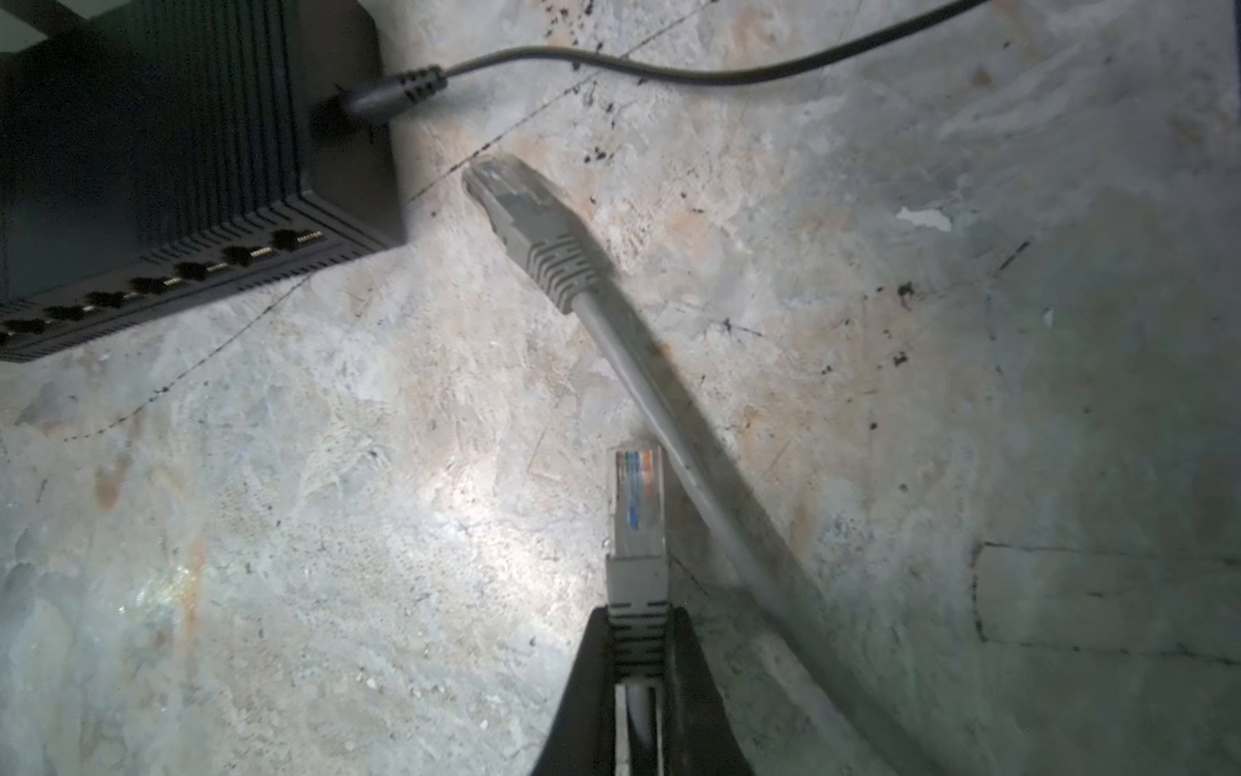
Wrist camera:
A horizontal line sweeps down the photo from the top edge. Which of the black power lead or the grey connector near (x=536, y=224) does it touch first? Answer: the black power lead
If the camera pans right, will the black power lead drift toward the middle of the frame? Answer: no
